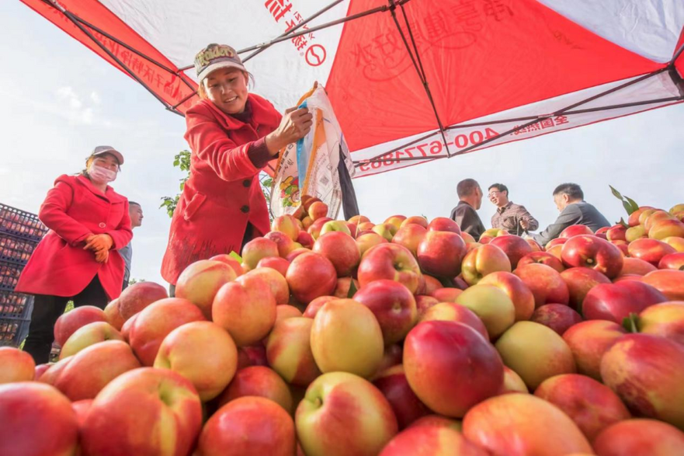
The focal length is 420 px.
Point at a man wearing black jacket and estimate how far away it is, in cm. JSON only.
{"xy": [571, 213], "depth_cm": 332.4}
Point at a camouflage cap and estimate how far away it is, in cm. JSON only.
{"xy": [216, 60], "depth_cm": 205.1}
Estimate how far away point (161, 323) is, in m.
1.14
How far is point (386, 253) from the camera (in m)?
1.34
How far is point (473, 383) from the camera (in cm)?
96.6
